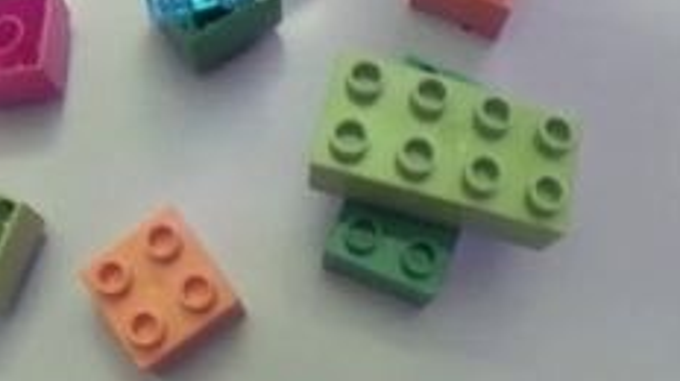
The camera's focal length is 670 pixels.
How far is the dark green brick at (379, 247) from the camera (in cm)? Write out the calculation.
Real size ≈ 3.2 cm
Edges: (328, 231), (447, 270)
Size in the image = √((447 − 328)² + (270 − 231)²) = 125 px
Distance = focal length × real size ÷ size in the image = 670 × 3.2 ÷ 125 = 17.2 cm
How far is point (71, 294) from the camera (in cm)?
18.2
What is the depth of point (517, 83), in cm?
20.2
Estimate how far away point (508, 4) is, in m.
0.19
